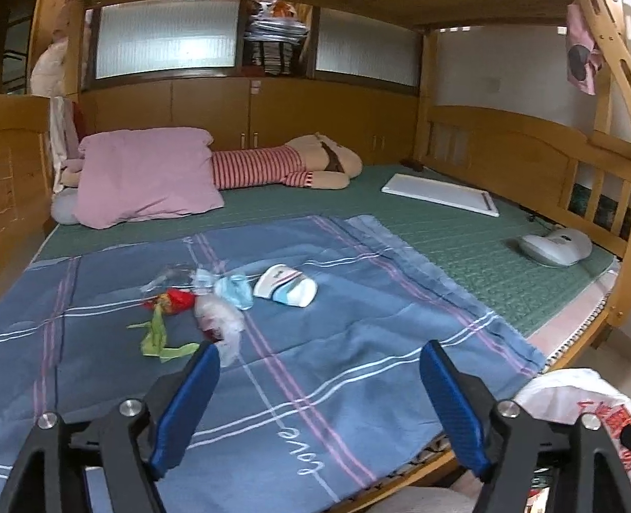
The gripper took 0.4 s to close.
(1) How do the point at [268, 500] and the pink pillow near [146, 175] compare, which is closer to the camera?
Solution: the point at [268, 500]
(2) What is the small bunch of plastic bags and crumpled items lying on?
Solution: It is lying on the blue striped sheet.
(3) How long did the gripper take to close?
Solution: The gripper took 0.4 s to close.
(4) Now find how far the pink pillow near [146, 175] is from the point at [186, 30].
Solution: 86.9 cm
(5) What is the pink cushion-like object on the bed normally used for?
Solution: Resting the head
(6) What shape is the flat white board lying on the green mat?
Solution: Rectangular
